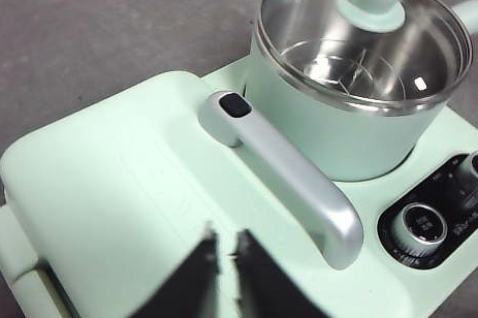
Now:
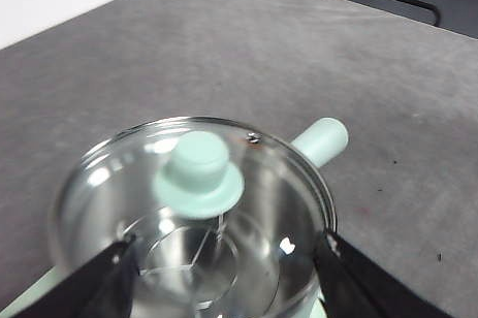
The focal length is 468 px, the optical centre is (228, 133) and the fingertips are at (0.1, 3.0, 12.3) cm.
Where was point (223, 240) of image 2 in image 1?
[360, 75]
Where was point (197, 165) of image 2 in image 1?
out of view
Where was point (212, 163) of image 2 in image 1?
out of view
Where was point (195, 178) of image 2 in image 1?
out of view
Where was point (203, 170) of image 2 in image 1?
out of view
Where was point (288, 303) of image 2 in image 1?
[419, 99]
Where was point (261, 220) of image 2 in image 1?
[394, 66]
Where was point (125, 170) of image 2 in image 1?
out of view
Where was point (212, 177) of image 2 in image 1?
[387, 0]
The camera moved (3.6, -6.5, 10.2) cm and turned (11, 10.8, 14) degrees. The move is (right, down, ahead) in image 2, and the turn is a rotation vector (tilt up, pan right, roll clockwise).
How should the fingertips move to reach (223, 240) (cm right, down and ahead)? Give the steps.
Match in image 1: (360, 75)
Lens distortion: small
With the camera's turn undone = (360, 75) rotated by (-11, -10.8, -14) degrees = (262, 147)
Disparity in y = 147 - 240 = -93 px
Pixels from centre = 147 - 133 = 14 px
Depth = (focal length · move down - pixels from centre · move ahead) / disparity = (468 · (-6.5) - 14 · 10.2) / (-93) = (-3042 - 142.8) / (-93) = -3184.8 / (-93) = 34.2 cm
Right of the camera = (x - centre x) · depth / focal length = (223 - 228) · 34.2 / 468 = -0.4 cm
Down from the camera = (y - centre y) · depth / focal length = (240 - 133) · 34.2 / 468 = 7.8 cm
Offset = (right, down, depth) - fingertips = (-0.4, 7.8, 34.2) - (0.1, 3.0, 12.3) = (-0.5, 4.8, 21.9) cm
If I closed now, would that point be between the fingertips? no
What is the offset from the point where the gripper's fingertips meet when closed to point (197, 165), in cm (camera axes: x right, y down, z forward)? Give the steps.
Match in image 1: out of view, so can't triangulate
Estimated depth ≈ 23.8 cm
Right of the camera = (x - centre x) · depth / focal length = (197 - 228) · 23.8 / 468 = -1.6 cm
Down from the camera = (y - centre y) · depth / focal length = (165 - 133) · 23.8 / 468 = 1.6 cm
Offset = (right, down, depth) - fingertips = (-1.6, 1.6, 23.8) - (0.1, 3.0, 12.3) = (-1.7, -1.4, 11.5) cm
If I closed now, would that point be between the fingertips? no
